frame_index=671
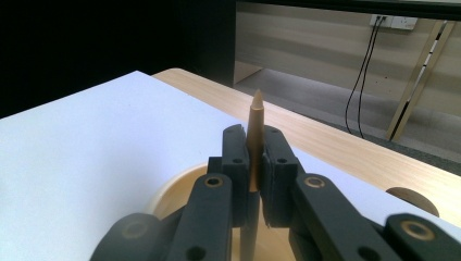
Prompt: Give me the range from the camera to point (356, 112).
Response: Its depth is about 151.8 cm.

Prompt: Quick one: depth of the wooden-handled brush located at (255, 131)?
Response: It's 8.9 cm away.

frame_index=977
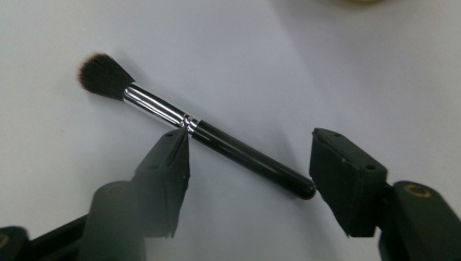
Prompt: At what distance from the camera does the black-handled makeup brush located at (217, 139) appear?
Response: I'd estimate 13.2 cm.

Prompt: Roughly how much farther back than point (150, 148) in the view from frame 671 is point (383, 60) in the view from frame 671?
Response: by 81.7 cm

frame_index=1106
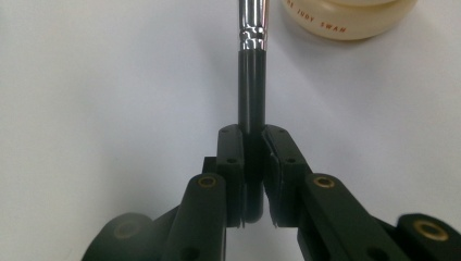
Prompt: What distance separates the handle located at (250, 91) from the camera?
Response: 8.5 cm.

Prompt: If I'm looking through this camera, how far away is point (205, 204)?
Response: Approximately 5.9 cm.

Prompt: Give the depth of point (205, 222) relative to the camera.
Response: Around 5.3 cm.

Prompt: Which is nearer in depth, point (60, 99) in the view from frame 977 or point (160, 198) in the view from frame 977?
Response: Point (160, 198) in the view from frame 977 is closer.

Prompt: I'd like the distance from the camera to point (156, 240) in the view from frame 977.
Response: That's 13.9 cm.

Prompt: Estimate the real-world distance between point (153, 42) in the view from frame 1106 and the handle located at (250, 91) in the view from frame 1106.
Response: Straight line: 15.4 cm.

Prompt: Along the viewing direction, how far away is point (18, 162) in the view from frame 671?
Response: 30.4 cm, roughly.

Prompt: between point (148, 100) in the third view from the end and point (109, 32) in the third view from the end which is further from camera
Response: Point (109, 32) in the third view from the end, it's more distant.

